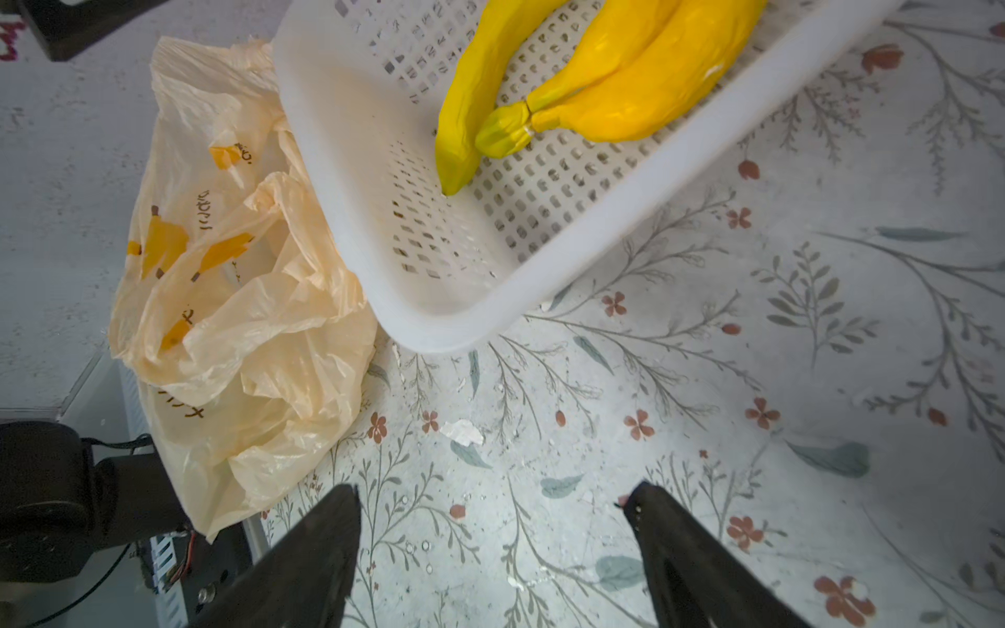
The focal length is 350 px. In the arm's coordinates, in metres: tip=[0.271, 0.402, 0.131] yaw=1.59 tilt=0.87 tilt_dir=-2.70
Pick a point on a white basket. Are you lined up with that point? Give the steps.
White basket: at (507, 216)
Spot straight below the gripper: (589, 469)
Offset right in the image ≈ -0.044 m
Offset up in the image ≈ 0.152 m
Image right, in the arm's axes = (cos(yaw), sin(yaw)) = (cos(1.59), sin(1.59)) = (-0.019, 1.000)
Image up, in the arm's axes = (-sin(yaw), cos(yaw)) = (-1.000, -0.019)
Move = offset right × image right + offset up × image up = -0.044 × (-0.019, 1.000) + 0.152 × (-1.000, -0.019) = (-0.151, -0.047) m
New position = tip + move = (0.271, 0.402) + (-0.151, -0.047) = (0.120, 0.355) m
Length of the move = √((-0.151)² + (-0.047)²) = 0.158 m
Lined up (within 0.02 m)? 0.158 ≥ 0.02, so no
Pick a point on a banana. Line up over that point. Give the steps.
Banana: at (629, 22)
Spot straight below the gripper: (589, 469)
Offset right in the image ≈ 0.048 m
Offset up in the image ≈ 0.199 m
Image right, in the arm's axes = (cos(yaw), sin(yaw)) = (cos(1.59), sin(1.59)) = (-0.019, 1.000)
Image up, in the arm's axes = (-sin(yaw), cos(yaw)) = (-1.000, -0.019)
Move = offset right × image right + offset up × image up = 0.048 × (-0.019, 1.000) + 0.199 × (-1.000, -0.019) = (-0.200, 0.044) m
New position = tip + move = (0.271, 0.402) + (-0.200, 0.044) = (0.071, 0.446) m
Length of the move = √((-0.200)² + 0.044²) = 0.205 m
Lined up before the move (within 0.02 m)? 0.205 ≥ 0.02, so no
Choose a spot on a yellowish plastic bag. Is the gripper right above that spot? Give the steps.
Yellowish plastic bag: at (242, 330)
Spot straight below the gripper: (589, 469)
Offset right in the image ≈ -0.174 m
Offset up in the image ≈ 0.068 m
Image right, in the arm's axes = (cos(yaw), sin(yaw)) = (cos(1.59), sin(1.59)) = (-0.019, 1.000)
Image up, in the arm's axes = (-sin(yaw), cos(yaw)) = (-1.000, -0.019)
Move = offset right × image right + offset up × image up = -0.174 × (-0.019, 1.000) + 0.068 × (-1.000, -0.019) = (-0.065, -0.175) m
New position = tip + move = (0.271, 0.402) + (-0.065, -0.175) = (0.206, 0.227) m
Length of the move = √((-0.065)² + (-0.175)²) = 0.187 m
Lined up (within 0.02 m)? 0.187 ≥ 0.02, so no
